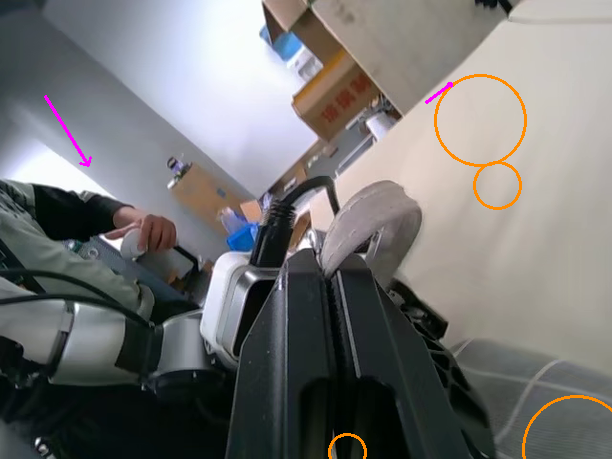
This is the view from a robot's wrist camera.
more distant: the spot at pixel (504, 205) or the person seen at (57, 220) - the person seen at (57, 220)
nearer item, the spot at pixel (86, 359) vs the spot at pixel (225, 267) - the spot at pixel (225, 267)
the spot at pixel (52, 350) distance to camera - 276mm
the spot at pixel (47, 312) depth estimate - 287mm
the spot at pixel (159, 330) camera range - 318mm
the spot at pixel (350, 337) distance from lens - 62mm
